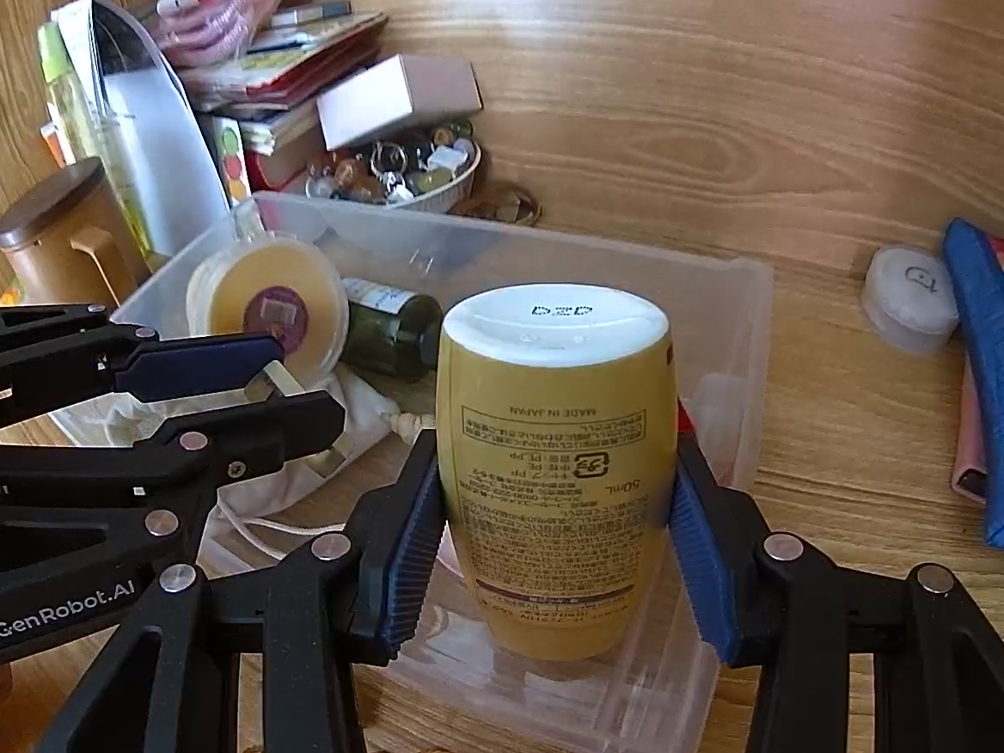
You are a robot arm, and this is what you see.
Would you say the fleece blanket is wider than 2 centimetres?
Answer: I can't tell, because I don't see any fleece blanket.
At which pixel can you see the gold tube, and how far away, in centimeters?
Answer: <557, 475>, 8.9 centimetres
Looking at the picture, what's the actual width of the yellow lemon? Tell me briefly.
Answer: I'd need a view that shows the yellow lemon, and this one doesn't.
